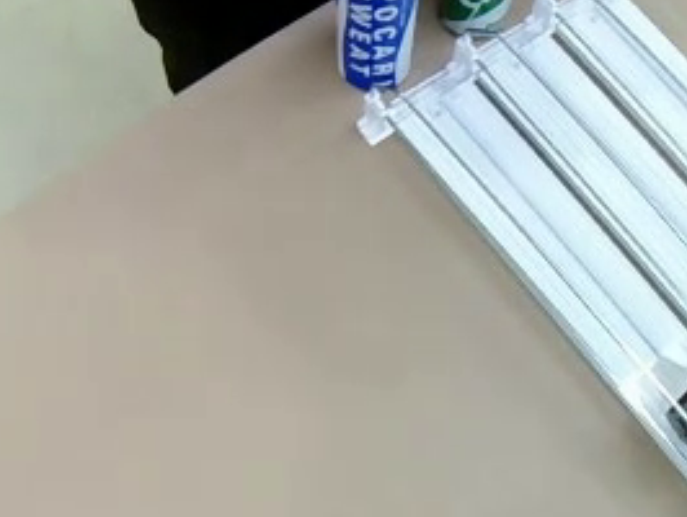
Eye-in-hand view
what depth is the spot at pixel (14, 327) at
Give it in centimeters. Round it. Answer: About 60 cm from the camera.
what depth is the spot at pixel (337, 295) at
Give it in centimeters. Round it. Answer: About 60 cm from the camera.
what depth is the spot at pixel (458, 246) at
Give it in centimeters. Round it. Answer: About 61 cm from the camera.
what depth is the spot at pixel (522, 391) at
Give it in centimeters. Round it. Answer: About 58 cm from the camera.
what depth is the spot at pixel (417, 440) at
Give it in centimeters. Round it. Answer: About 57 cm from the camera.
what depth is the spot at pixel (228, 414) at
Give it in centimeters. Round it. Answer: About 57 cm from the camera.
